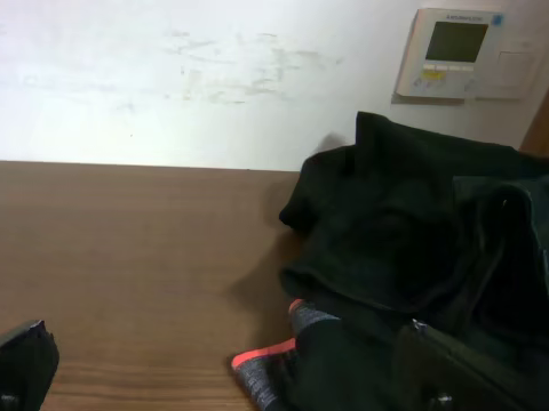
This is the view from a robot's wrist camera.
Prompt: Sideways, where's the black cloth near x=496, y=270 compared to the fingertips (inches)? Roughly is fine.
Response: right: 7

Prompt: how far till the fingertips are even with the black cloth near x=496, y=270
Measure in inches. Roughly is fine. Leave out the unit.
Response: 5

